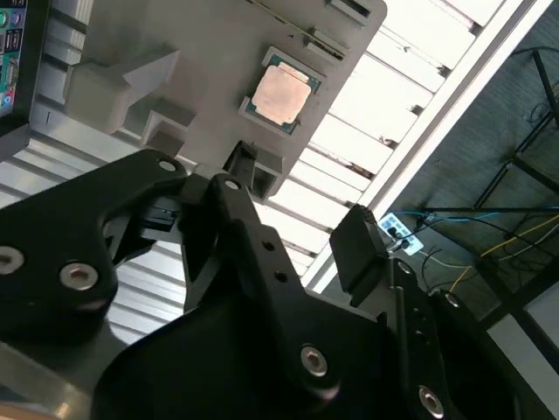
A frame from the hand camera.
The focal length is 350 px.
Operator: What's the depth to point (472, 252)? Give it in meters. Digits only.
Robot: 1.395
Operator: please estimate depth for point (402, 333)
Give it in meters. Digits only.
Robot: 0.084
Operator: Could you work out the distance between point (402, 333) and point (409, 273)? Give it in meters. Digits only.
Robot: 0.040
Operator: Find the depth of point (354, 151). Give it in meters. Digits only.
Robot: 0.355
Operator: dist point (142, 307) to point (354, 151)? Give it in meters. Digits only.
Robot: 0.345
